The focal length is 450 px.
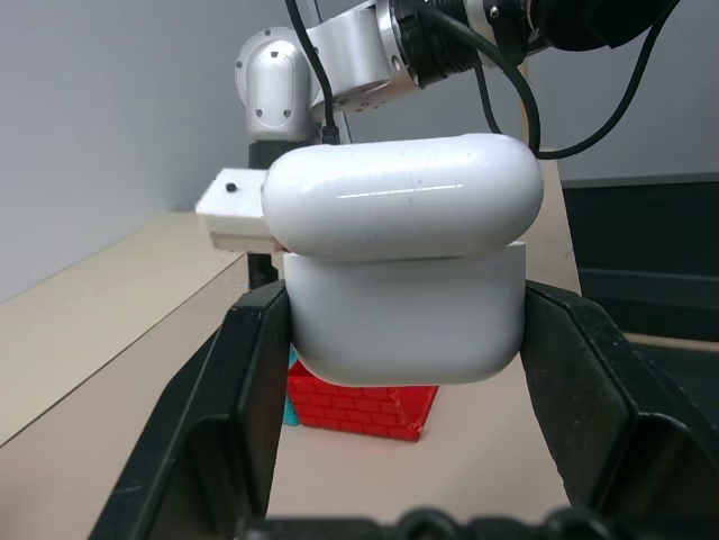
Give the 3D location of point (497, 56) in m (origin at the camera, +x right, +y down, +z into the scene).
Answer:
(0.076, -0.119, 0.241)

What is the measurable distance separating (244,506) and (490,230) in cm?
6.0

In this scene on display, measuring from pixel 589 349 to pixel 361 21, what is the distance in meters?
0.25

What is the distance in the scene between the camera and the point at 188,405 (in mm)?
62

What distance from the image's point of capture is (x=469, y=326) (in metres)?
0.09

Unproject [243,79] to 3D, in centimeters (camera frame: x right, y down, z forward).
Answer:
(-7.4, -12.4, 28.0)

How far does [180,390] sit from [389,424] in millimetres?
172

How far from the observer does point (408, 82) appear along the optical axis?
0.909 ft

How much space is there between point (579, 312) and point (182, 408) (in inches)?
2.58

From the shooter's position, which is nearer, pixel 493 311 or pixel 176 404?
pixel 176 404

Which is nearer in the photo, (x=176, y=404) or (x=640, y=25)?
(x=176, y=404)

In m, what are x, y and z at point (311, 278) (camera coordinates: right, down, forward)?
(-0.009, 0.001, 0.088)

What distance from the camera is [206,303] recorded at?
0.46 metres

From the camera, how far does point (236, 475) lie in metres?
0.06

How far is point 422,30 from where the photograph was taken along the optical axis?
10.05 inches

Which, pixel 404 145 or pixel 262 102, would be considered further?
pixel 262 102

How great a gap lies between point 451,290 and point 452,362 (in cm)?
1.5

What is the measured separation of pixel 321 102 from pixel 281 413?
9.08 inches

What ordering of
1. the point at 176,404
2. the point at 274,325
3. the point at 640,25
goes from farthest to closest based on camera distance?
the point at 640,25 → the point at 274,325 → the point at 176,404

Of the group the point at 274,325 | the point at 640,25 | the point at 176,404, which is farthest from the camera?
the point at 640,25

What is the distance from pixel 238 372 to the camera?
0.216ft

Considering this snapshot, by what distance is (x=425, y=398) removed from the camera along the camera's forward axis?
236mm

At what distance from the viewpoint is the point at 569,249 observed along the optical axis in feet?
1.26
